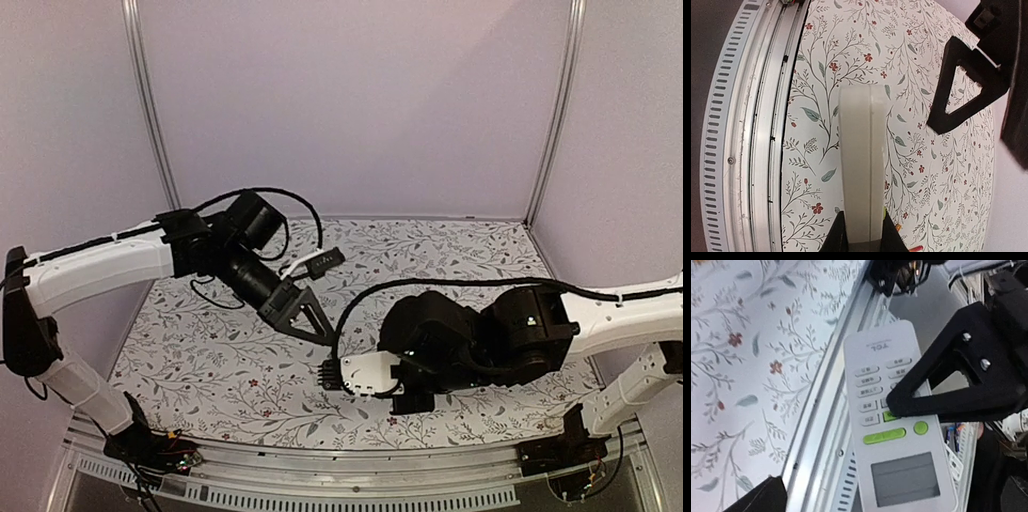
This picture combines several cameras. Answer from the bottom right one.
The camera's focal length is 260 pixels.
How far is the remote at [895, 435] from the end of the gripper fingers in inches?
I estimate 2.5 inches.
